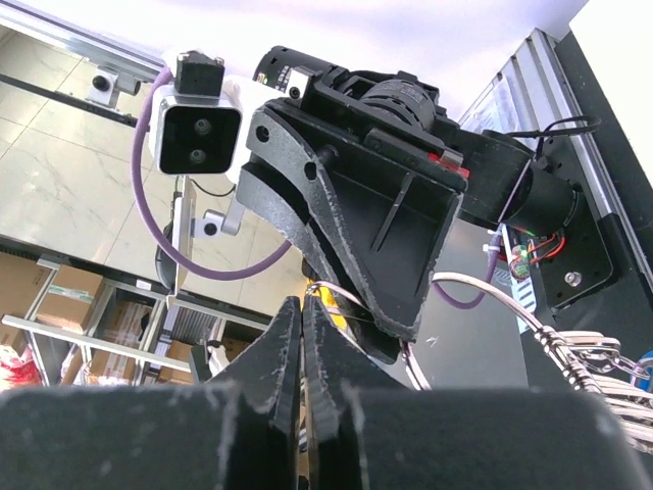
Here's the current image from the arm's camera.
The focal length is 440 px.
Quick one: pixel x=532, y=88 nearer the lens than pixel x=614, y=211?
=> Nope
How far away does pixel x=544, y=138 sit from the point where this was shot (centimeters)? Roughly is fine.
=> 50 cm
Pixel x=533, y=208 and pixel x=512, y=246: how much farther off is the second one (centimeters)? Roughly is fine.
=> 7 cm
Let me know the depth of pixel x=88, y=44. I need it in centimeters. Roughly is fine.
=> 66 cm
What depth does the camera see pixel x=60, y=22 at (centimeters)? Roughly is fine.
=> 66 cm
